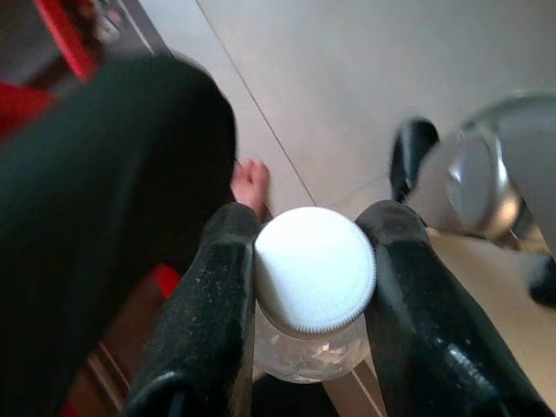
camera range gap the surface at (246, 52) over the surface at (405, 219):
0.555 m
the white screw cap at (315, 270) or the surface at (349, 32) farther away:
the surface at (349, 32)
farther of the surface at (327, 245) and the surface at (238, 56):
the surface at (238, 56)
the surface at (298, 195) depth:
0.670 m
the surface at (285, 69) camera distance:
0.635 m
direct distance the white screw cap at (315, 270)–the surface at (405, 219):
0.026 m
